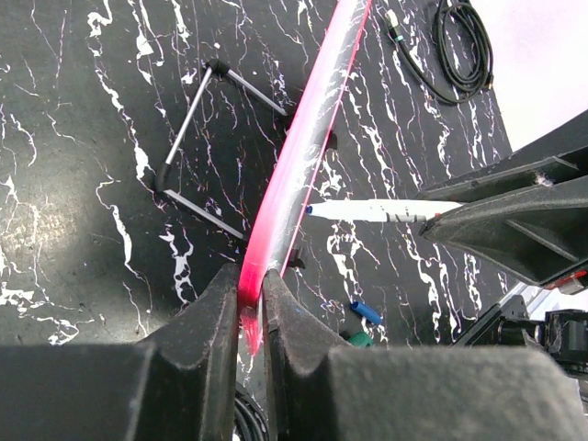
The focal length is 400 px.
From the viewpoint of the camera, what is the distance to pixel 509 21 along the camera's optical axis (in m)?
0.778

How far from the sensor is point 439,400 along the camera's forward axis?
32 mm

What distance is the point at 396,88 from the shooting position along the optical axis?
23.20 inches

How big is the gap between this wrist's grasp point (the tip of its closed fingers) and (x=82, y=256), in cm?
20.5

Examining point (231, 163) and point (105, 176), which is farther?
point (231, 163)

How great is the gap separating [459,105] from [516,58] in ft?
0.648

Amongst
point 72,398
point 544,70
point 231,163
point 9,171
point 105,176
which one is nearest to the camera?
point 72,398

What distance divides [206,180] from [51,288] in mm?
161

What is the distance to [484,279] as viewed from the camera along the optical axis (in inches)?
26.37

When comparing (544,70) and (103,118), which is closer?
(103,118)

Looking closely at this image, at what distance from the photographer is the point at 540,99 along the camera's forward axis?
2.561ft

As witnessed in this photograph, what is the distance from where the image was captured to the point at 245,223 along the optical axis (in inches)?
15.44

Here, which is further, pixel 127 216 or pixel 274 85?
pixel 274 85

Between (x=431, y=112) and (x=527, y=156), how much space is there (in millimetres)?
478

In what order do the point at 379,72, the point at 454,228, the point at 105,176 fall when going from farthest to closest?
the point at 379,72 → the point at 105,176 → the point at 454,228

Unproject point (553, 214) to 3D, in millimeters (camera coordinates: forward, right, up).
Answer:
(195, 120, 3)

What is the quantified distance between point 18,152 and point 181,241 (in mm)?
143

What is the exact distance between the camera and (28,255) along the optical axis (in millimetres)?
268

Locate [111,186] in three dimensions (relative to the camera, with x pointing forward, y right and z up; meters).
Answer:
(0.313, -0.150, 0.028)

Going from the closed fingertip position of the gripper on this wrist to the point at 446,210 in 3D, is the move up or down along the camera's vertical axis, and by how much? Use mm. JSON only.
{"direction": "up", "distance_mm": 24}

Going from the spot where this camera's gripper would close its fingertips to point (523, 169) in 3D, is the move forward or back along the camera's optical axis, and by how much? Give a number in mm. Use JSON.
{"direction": "forward", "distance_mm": 43}

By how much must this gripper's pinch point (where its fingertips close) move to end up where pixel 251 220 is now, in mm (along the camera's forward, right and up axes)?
(249, -27, 19)

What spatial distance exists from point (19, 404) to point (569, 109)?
914 mm

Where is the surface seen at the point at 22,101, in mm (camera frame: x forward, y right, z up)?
(279, -204, 90)

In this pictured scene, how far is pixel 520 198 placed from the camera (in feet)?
0.600

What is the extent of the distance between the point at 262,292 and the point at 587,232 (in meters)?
0.170

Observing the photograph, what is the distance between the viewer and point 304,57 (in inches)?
18.89
